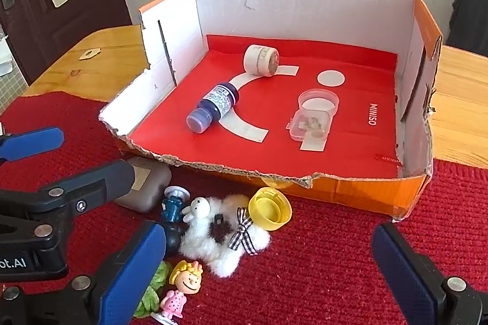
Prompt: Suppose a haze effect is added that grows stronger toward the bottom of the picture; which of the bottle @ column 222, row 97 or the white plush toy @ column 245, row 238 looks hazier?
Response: The white plush toy.

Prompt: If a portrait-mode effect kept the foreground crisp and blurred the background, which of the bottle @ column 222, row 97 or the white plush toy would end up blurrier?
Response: The bottle.

